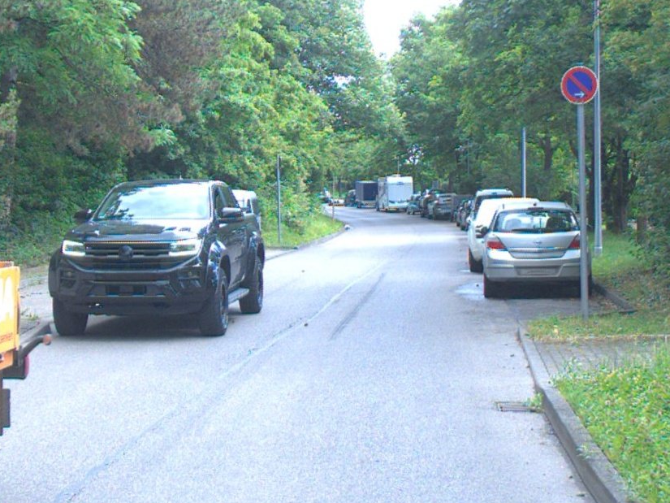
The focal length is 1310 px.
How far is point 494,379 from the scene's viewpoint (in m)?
11.5

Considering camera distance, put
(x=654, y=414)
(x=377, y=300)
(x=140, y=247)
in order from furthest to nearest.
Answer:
(x=377, y=300), (x=140, y=247), (x=654, y=414)

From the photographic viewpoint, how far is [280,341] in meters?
14.7

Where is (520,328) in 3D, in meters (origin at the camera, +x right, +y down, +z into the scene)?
(2.20, 0.87, 15.85)

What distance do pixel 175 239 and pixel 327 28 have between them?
61534 mm

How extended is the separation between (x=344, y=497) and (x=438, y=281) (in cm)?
1848

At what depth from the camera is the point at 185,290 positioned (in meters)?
15.1

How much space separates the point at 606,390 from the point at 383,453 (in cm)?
229

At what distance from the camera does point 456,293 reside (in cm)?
2198

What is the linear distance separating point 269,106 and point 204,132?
3150 mm

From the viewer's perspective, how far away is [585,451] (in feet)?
26.0

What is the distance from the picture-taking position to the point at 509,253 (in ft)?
68.1

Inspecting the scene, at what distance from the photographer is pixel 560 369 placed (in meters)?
11.8

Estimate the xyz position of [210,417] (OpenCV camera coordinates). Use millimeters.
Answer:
(-906, 1148, 9566)

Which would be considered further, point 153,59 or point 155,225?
point 153,59

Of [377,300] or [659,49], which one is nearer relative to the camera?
[659,49]

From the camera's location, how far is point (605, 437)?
7.96m

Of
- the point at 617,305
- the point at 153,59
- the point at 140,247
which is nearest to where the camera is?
the point at 140,247

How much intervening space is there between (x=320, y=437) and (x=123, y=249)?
6.95 metres

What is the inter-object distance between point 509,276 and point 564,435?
12.1 meters

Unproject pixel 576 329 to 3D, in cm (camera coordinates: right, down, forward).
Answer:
(266, 82, 1477)

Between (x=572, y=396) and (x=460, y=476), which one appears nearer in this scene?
(x=460, y=476)

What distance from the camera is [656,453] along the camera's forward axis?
7.25m
